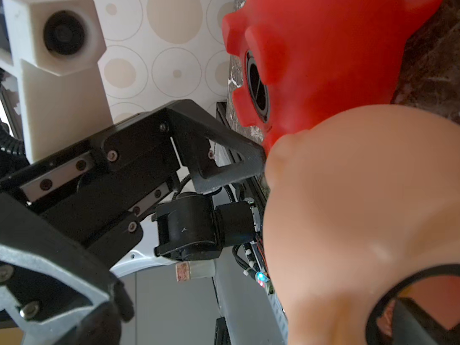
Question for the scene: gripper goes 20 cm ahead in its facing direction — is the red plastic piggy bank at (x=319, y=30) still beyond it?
no
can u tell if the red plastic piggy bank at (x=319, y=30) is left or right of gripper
right
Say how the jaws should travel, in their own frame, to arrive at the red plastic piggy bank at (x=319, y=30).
right 3.1 cm, up 7.6 cm, forward 8.9 cm
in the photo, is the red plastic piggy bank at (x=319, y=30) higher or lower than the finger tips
higher
